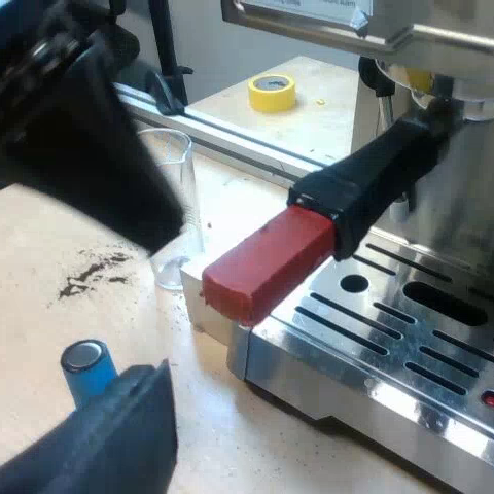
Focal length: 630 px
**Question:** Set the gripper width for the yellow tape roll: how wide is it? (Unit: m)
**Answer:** Best guess: 0.055 metres.

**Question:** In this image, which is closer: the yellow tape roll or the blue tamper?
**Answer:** The blue tamper is closest.

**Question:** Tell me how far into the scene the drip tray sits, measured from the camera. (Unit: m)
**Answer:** Its depth is about 0.363 metres.

